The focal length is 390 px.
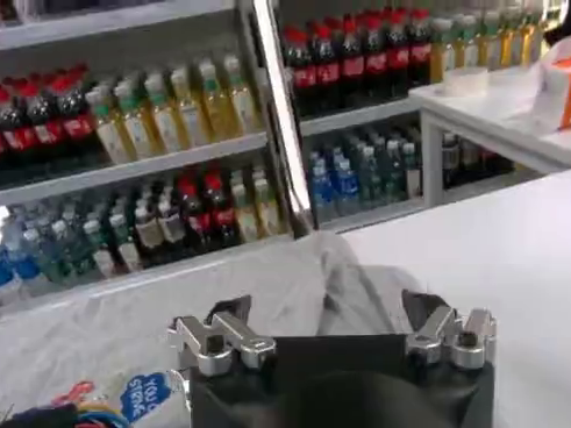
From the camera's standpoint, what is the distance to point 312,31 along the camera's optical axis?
3.693 ft

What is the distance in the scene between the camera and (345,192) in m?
1.208

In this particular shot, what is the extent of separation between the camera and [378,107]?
1.121 metres

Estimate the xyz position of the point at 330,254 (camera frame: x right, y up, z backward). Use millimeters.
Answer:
(47, -41, -391)

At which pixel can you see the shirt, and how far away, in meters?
(293, 273), 0.377 meters

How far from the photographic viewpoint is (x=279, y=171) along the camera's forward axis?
1.080 m

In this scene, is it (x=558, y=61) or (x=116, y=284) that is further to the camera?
(x=116, y=284)

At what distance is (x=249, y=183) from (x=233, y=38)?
0.517 m

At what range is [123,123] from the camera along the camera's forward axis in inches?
41.98

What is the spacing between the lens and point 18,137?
3.398ft

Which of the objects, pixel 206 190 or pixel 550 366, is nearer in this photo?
pixel 550 366

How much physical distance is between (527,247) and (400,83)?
909mm

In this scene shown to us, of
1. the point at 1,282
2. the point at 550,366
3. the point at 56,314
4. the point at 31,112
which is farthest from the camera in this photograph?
the point at 1,282

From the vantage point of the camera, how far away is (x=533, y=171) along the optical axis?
125.2 centimetres

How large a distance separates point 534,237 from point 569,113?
34.0 centimetres

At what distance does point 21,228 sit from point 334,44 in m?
1.083

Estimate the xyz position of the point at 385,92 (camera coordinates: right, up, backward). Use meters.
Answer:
(0.301, 0.364, -1.136)

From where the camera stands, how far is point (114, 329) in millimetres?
359
